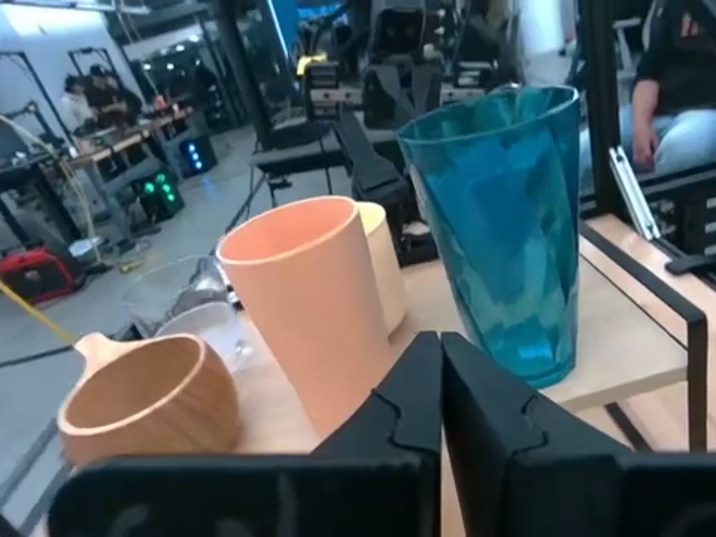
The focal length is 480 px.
Question: Pixel (18, 331) or pixel (209, 217): which one is nearer the camera? Reply in plain English.
Answer: Pixel (18, 331) is closer.

Question: What distance separates pixel (651, 209) from the camera? A rough figure will do. Reply in plain English.
Answer: Somewhere near 0.8 m.

Question: So how far is pixel (394, 495) from pixel (120, 445)? A rough figure will do. Reply in plain English.
Answer: Just about 0.3 m.

Question: What's the distance to pixel (78, 197) from the camera position? A rough figure will do. Reply in plain English.
Answer: Maybe 4.2 m.

